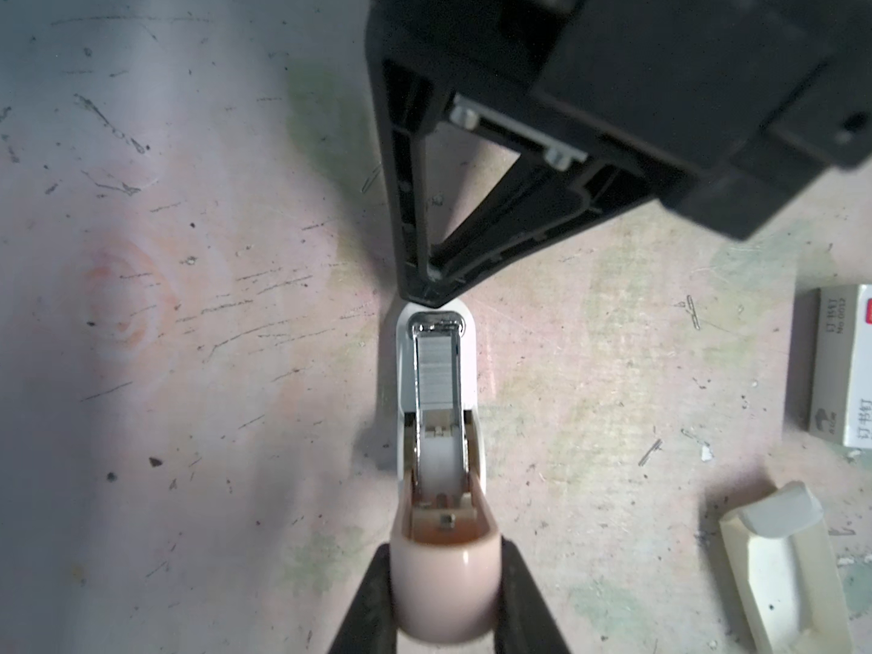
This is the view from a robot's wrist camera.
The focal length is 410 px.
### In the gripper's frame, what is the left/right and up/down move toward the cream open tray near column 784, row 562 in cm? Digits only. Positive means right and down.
13.6, 6.4

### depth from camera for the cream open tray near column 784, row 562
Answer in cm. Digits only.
16.1

